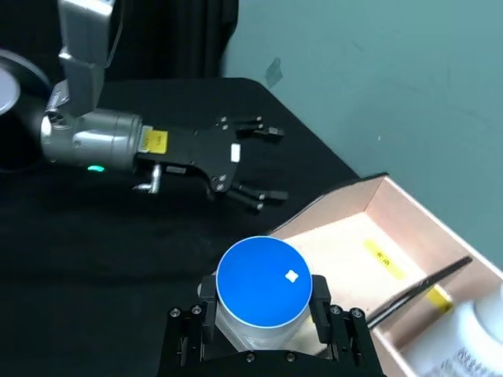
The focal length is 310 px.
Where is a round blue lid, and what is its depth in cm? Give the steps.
Position in the image: (264, 282)
Opposite edges: (216, 281), (311, 281)
Apparent size = 311 - 216 = 95 px
Actual size ~ 4.7 cm
Depth = focal length * actual size / apparent size = 310 * 4.7 / 95 = 15.3 cm
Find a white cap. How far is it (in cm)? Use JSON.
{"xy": [488, 305], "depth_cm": 17.2}
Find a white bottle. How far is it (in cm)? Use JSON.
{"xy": [461, 345], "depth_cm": 18.1}
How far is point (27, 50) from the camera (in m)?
0.771
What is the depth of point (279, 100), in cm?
74.7
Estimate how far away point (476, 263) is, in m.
0.261
